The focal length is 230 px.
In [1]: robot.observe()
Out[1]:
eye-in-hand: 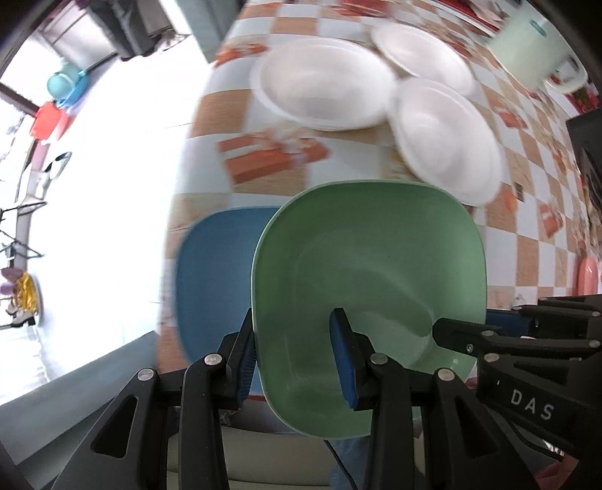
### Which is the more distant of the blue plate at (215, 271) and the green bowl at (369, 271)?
blue plate

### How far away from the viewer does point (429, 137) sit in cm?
21.2

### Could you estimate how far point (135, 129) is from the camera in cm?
82.9

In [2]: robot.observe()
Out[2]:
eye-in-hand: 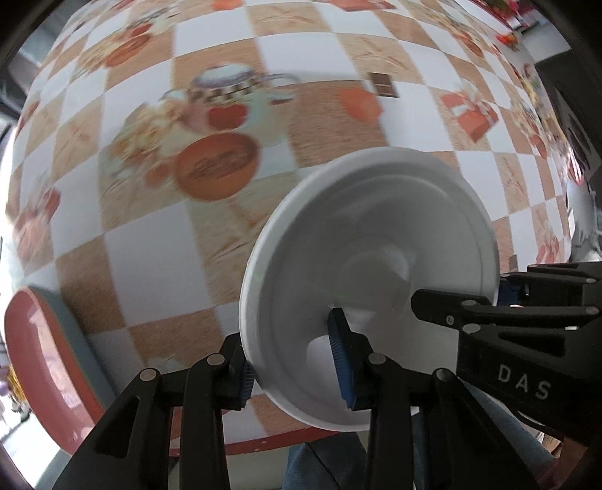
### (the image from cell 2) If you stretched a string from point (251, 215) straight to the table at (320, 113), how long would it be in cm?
9.8

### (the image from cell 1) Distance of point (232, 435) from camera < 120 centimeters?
Yep

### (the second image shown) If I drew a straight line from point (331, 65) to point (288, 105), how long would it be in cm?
7.0

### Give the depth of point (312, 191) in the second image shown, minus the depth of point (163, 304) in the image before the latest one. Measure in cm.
-12.1

